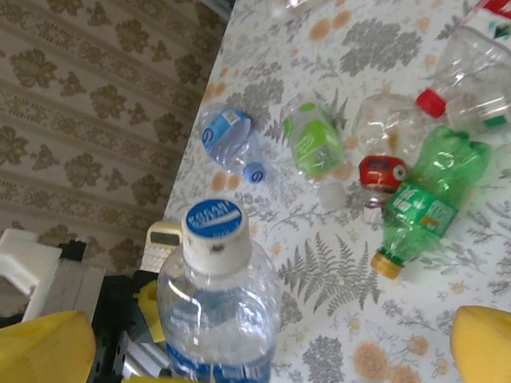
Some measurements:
Question: Looking through the wrist camera, on which side of the gripper would you find the red cap seen at (x=431, y=102): left or right?
Answer: Right.

Question: Which half, bottom or top, does the green bottle seen at (x=419, y=212) occupy after the frame is given a three-quarter turn anticlockwise?
Answer: Bottom.

Question: Would the right arm have the shorter reach to the red cap seen at (x=431, y=102), if arms stood at the photo's left and right edges?
Answer: Yes.

